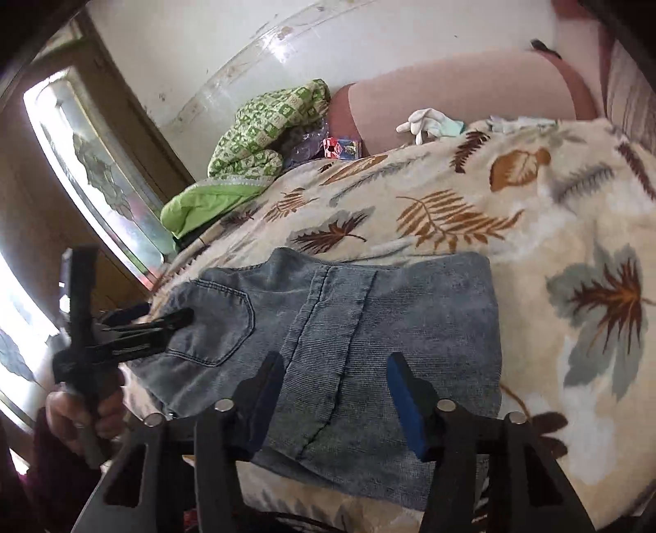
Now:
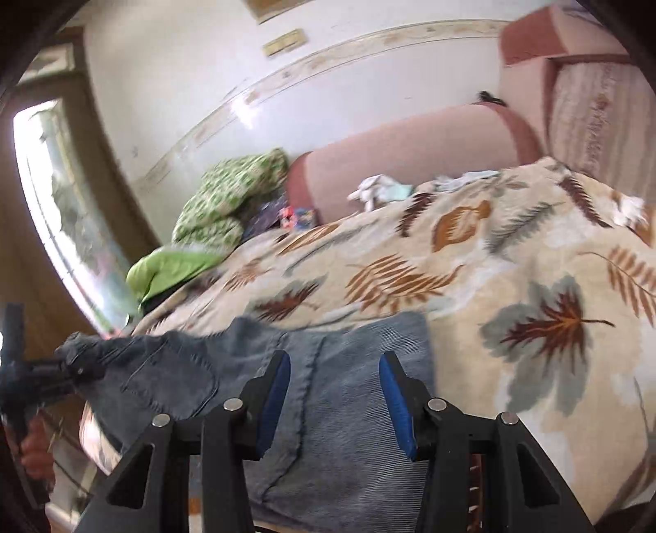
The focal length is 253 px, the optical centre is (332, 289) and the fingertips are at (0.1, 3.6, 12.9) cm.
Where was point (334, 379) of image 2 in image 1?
[386, 318]
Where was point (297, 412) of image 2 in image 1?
[342, 351]
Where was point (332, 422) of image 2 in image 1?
[380, 365]
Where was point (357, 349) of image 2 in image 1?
[413, 287]
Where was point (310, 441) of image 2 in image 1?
[353, 385]
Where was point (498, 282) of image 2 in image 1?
[564, 235]
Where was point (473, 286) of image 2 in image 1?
[536, 235]
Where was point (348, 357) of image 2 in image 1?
[403, 295]
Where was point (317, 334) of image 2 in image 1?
[368, 268]
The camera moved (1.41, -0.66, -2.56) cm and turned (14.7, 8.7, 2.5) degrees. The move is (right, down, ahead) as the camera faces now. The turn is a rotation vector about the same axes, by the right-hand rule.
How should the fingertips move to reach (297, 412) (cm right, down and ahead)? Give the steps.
Same point in image 1: (342, 351)
Lens distortion: too large to triangulate
Depth by eye ≈ 19.1 cm
Right of the camera ≈ -2.9 cm
Down from the camera ≈ 10.2 cm
Offset = (right, down, depth) − fingertips = (-2.9, 10.2, 19.1) − (0.1, 3.6, 12.9) = (-3.0, 6.6, 6.2) cm
Between the fingers? no
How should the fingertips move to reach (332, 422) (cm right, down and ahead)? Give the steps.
Same point in image 1: (380, 365)
Lens distortion: too large to triangulate
Depth by eye ≈ 17.3 cm
Right of the camera ≈ 0.0 cm
Down from the camera ≈ 10.1 cm
Offset = (right, down, depth) − fingertips = (0.0, 10.1, 17.3) − (0.1, 3.6, 12.9) = (-0.1, 6.5, 4.4) cm
Between the fingers? no
